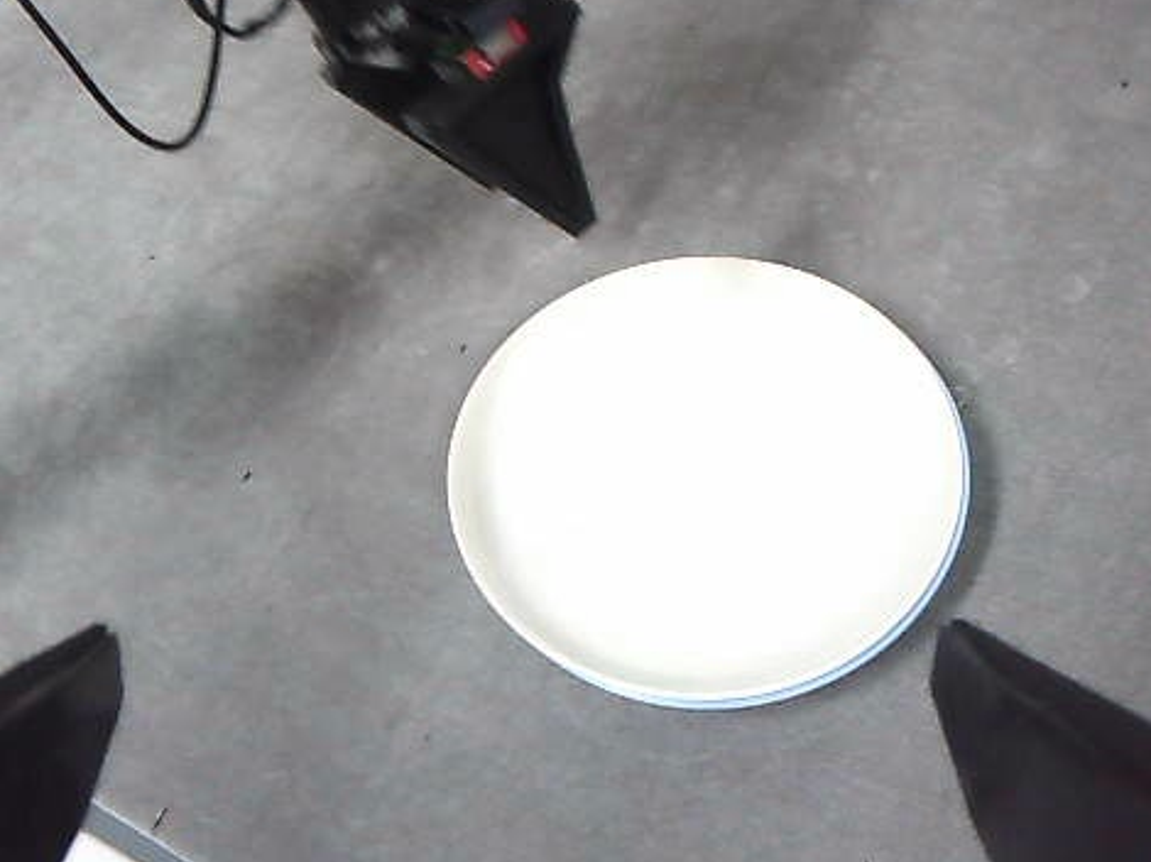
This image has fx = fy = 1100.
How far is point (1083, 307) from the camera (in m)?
0.466
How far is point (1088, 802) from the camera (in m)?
0.093
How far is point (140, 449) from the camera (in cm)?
55.5
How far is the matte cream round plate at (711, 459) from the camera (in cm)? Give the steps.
Real span ≈ 20.8 cm
Edges: (449, 482), (966, 482)
Span in pixels = 966 - 449 = 517 px
Depth = focal length * real span / span in pixels = 1100 * 20.8 / 517 = 44.3 cm
